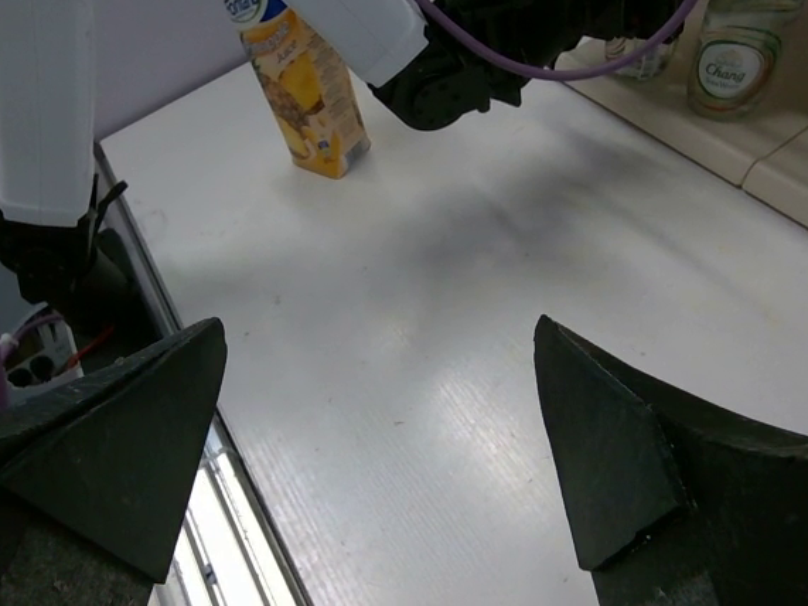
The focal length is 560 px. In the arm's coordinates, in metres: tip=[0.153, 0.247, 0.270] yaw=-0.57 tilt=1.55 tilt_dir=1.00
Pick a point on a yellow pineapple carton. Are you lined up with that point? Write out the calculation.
Yellow pineapple carton: at (304, 78)
Spot straight below the gripper: (476, 546)
Gap right in the image ~ -0.108 m
Gap up in the image ~ 0.356 m
Image right, in the arm's axes = (cos(yaw), sin(yaw)) = (cos(-0.57), sin(-0.57)) = (0.842, -0.540)
Image up, in the arm's axes = (-sin(yaw), cos(yaw)) = (0.540, 0.842)
Move = gap right * image right + gap up * image up = -0.108 * (0.842, -0.540) + 0.356 * (0.540, 0.842) = (0.101, 0.358) m
Goal = tip + move = (0.153, 0.247) + (0.101, 0.358) = (0.254, 0.605) m
Length of the move = sqrt(0.101**2 + 0.358**2) = 0.372 m
Lined up (within 0.02 m)? 0.372 >= 0.02, so no
